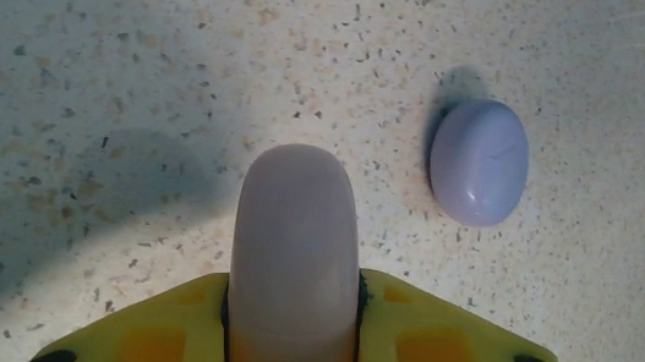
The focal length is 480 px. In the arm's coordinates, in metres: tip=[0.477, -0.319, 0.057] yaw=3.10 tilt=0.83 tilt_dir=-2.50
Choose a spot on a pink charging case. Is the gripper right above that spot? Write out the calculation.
Pink charging case: at (291, 248)
Spot straight below the gripper: (196, 259)
Error right in the picture ≈ -0.013 m, after correcting for the viewing angle (in raw pixels, the point is right of the landing spot)
Error up in the picture ≈ 0.015 m
Picture right, in the arm's axes = (cos(yaw), sin(yaw)) = (cos(3.10), sin(3.10)) = (-0.999, 0.042)
Picture up, in the arm's axes = (-sin(yaw), cos(yaw)) = (-0.042, -0.999)
Move = error right * picture right + error up * picture up = -0.013 * (-0.999, 0.042) + 0.015 * (-0.042, -0.999) = (0.012, -0.016) m
Target = tip + move = (0.477, -0.319) + (0.012, -0.016) = (0.489, -0.335) m
Distance to move = sqrt(0.012^2 + (-0.016)^2) = 0.02000 m
Lined up (within 0.02 m)? 0.02000 >= 0.02, so no
